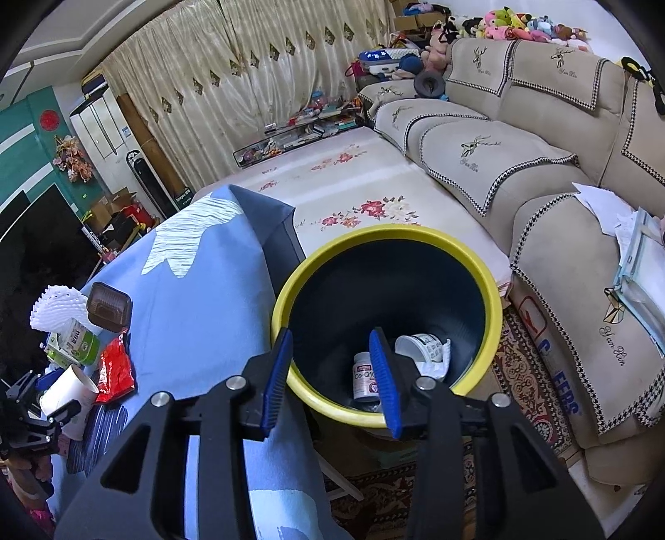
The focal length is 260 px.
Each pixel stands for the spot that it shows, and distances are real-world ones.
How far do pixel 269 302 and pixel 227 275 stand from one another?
0.182 feet

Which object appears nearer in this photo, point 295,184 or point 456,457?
point 456,457

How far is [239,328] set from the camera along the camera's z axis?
217 mm

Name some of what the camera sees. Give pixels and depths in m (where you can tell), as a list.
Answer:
- sofa [540, 174]
- white pill bottle [364, 376]: 0.396 m
- yellow-rimmed bin [387, 232]: 0.305 m
- crumpled white cup [424, 345]: 0.362 m

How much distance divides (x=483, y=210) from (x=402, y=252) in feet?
2.056

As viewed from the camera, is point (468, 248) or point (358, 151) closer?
point (468, 248)

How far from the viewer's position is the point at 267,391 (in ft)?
0.245

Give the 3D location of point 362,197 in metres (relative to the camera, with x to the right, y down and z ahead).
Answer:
(0.163, -0.375, 1.242)

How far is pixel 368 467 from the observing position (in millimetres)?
619

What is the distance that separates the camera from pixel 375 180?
132.8 cm

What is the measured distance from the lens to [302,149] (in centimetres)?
204.7

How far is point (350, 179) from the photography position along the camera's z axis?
1402 millimetres

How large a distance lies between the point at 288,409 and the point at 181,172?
2986 millimetres

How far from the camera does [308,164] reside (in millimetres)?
1739

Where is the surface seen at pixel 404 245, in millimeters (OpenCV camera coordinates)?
(93, -33, 306)

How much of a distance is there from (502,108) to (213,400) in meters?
1.634

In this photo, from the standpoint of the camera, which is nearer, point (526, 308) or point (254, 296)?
point (254, 296)

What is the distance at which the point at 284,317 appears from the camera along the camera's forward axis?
10.48 inches
